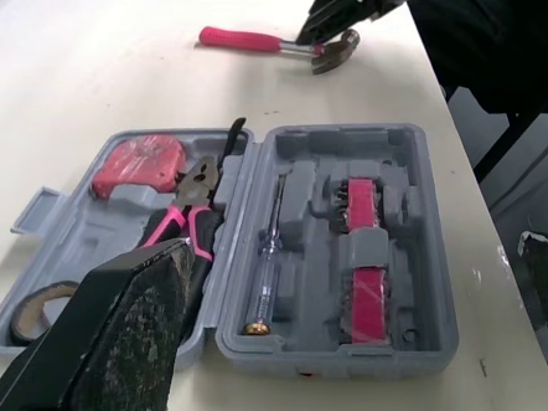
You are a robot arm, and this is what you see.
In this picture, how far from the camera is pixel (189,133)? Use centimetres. 37.6 cm
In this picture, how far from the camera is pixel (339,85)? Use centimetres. 44.5 cm
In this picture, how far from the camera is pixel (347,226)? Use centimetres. 28.7 cm
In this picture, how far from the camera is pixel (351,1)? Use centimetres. 41.6 cm
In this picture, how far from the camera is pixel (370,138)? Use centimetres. 35.2 cm
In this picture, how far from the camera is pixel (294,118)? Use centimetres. 41.3 cm
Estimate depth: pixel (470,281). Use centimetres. 26.4 cm
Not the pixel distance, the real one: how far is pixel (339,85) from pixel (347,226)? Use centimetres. 20.1 cm
